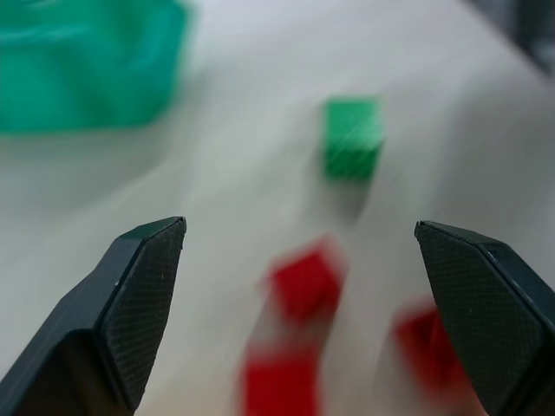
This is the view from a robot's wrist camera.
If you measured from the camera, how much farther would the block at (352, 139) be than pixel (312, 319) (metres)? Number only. 0.048
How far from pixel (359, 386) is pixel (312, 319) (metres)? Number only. 0.034
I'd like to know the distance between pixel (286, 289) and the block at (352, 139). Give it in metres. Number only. 0.099
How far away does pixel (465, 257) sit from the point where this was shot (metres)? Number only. 0.077
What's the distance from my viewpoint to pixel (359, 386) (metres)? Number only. 0.134
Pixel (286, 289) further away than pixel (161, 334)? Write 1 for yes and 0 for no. 1
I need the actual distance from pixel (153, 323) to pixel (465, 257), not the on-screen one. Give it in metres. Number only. 0.072
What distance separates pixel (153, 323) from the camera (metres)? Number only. 0.076
